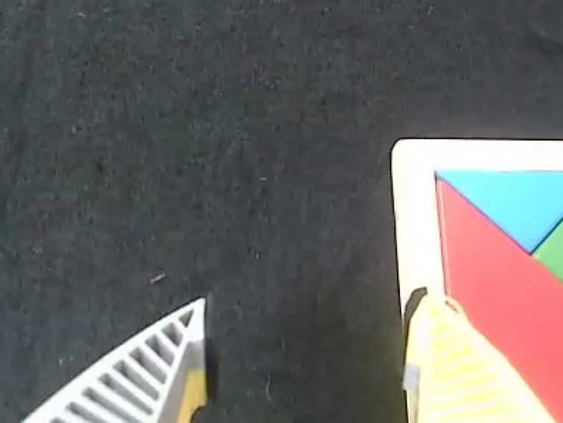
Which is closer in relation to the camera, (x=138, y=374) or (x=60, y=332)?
(x=138, y=374)

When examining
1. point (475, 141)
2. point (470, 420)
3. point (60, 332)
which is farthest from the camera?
point (475, 141)

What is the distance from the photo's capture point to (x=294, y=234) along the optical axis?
0.20 meters

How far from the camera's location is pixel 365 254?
0.635ft

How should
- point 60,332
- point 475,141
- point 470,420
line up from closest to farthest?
point 470,420, point 60,332, point 475,141

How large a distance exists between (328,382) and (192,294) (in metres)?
0.05

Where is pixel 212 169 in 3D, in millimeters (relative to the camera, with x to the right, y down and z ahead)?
(-22, -13, 199)

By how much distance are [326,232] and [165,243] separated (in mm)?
49

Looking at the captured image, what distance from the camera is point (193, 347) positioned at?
0.12 m

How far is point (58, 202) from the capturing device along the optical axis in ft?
0.63

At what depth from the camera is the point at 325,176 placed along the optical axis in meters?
0.20

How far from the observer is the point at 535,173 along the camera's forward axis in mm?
195

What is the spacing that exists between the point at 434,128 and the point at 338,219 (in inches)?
1.69

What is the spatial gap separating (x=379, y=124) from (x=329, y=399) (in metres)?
0.09

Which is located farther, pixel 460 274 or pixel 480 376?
pixel 460 274

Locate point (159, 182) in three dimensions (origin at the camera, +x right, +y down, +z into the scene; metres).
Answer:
(-0.037, -0.009, 0.196)

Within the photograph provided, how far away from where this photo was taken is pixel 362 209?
0.650 ft

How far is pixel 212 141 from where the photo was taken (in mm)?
202

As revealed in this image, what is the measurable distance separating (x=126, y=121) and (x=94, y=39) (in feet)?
0.10

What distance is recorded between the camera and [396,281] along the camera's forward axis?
0.627 ft

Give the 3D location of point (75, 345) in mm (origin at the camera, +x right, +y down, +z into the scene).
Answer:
(-58, 38, 179)

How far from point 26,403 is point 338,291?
9.3 cm

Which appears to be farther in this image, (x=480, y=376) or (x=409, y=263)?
(x=409, y=263)
